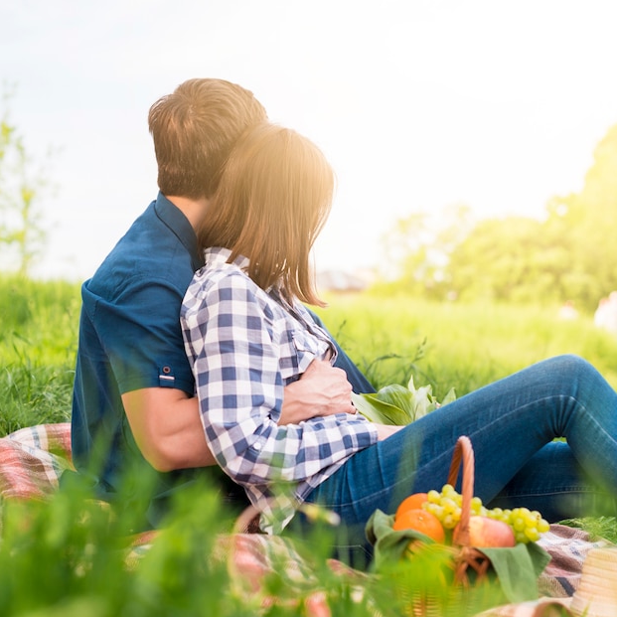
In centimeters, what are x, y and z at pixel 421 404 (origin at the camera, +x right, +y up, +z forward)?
(36, -31, 263)

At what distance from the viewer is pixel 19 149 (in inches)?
416

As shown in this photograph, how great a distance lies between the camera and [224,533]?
214 cm

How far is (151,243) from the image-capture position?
89.1 inches

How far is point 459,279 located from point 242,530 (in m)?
21.4

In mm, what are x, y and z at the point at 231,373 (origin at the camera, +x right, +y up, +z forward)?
(-186, -155, 1980)

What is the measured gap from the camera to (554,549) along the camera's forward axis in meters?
2.42

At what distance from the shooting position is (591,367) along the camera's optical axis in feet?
7.04

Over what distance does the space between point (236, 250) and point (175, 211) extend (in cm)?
25

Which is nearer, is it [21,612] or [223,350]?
[21,612]

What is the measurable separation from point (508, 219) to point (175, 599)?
22.1m

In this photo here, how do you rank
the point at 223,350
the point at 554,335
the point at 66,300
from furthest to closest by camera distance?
the point at 554,335
the point at 66,300
the point at 223,350

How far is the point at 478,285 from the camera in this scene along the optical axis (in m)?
22.0

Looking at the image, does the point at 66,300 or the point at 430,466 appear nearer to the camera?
the point at 430,466

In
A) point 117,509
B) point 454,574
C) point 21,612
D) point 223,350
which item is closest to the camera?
point 21,612

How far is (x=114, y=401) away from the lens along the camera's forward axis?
7.59ft

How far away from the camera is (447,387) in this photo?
441 centimetres

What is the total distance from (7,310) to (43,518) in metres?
5.05

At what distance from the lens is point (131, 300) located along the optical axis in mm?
2151

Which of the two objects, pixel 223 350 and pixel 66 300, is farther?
pixel 66 300

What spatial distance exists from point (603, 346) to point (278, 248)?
10.0 m

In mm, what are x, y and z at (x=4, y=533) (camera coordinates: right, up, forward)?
(-363, -268, 985)

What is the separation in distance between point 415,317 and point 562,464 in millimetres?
7383
